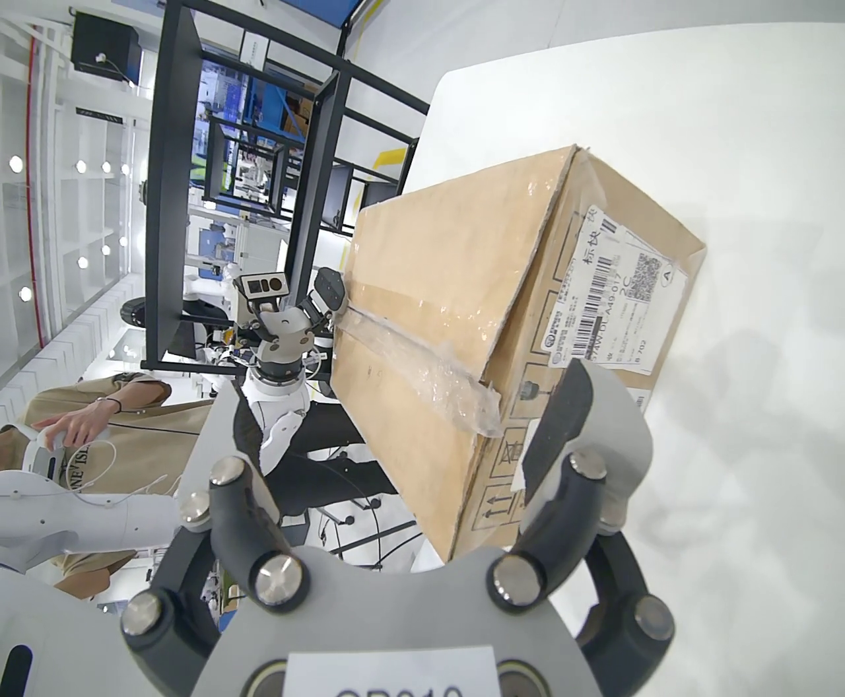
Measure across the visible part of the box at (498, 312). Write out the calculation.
True size ≈ 27.2 cm
Edge pixels: (369, 446), (626, 181)
Size in pixels = sqrt((626 - 369)^2 + (446 - 181)^2) = 369 px
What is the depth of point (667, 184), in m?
0.240
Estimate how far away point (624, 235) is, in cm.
17.1
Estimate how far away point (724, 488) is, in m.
0.197
